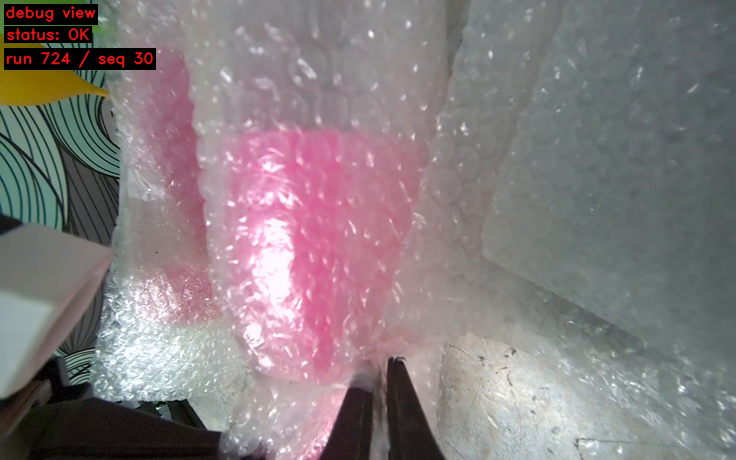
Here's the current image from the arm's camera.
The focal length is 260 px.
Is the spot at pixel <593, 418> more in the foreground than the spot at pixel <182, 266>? Yes
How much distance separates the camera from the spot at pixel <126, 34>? 122 millimeters
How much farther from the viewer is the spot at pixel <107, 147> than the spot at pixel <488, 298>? 337 millimeters
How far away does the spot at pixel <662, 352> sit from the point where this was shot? 93 millimeters
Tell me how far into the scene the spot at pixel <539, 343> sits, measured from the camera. 114 millimeters
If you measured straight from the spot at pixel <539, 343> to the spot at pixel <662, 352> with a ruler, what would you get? 38 millimeters
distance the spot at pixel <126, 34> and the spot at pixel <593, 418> 262 millimeters
